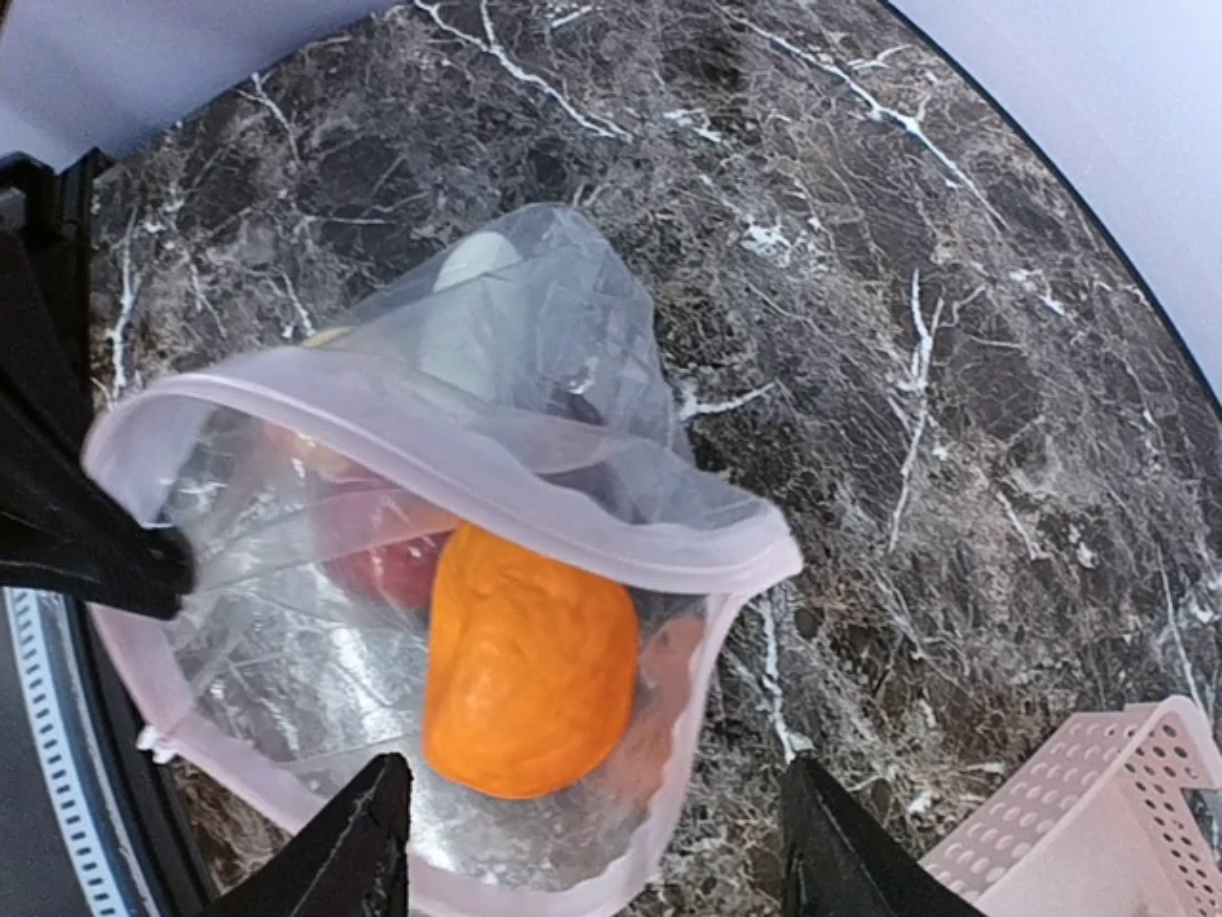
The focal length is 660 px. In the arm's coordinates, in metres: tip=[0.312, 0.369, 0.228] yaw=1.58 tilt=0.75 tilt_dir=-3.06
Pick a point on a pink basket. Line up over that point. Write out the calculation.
Pink basket: at (1093, 835)
Going straight down, the gripper lands at: (629, 704)
Gap right in the image ~ 0.257 m
Gap up in the image ~ -0.102 m
Image right, in the arm's axes = (cos(yaw), sin(yaw)) = (cos(1.58), sin(1.58)) = (-0.009, 1.000)
Image up, in the arm's axes = (-sin(yaw), cos(yaw)) = (-1.000, -0.009)
Move = gap right * image right + gap up * image up = 0.257 * (-0.009, 1.000) + (-0.102) * (-1.000, -0.009) = (0.100, 0.258) m
Target = tip + move = (0.312, 0.369) + (0.100, 0.258) = (0.412, 0.627) m
Length of the move = sqrt(0.100**2 + 0.258**2) = 0.277 m
Lined up before the move (within 0.02 m)? 0.277 >= 0.02, so no
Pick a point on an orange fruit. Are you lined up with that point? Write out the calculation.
Orange fruit: at (499, 650)
Going straight down, the gripper lands at: (629, 704)
Gap right in the image ~ -0.031 m
Gap up in the image ~ 0.024 m
Image right, in the arm's axes = (cos(yaw), sin(yaw)) = (cos(1.58), sin(1.58)) = (-0.009, 1.000)
Image up, in the arm's axes = (-sin(yaw), cos(yaw)) = (-1.000, -0.009)
Move = gap right * image right + gap up * image up = -0.031 * (-0.009, 1.000) + 0.024 * (-1.000, -0.009) = (-0.024, -0.031) m
Target = tip + move = (0.312, 0.369) + (-0.024, -0.031) = (0.288, 0.338) m
Length of the move = sqrt((-0.024)**2 + (-0.031)**2) = 0.039 m
Lined up (within 0.02 m)? 0.039 >= 0.02, so no
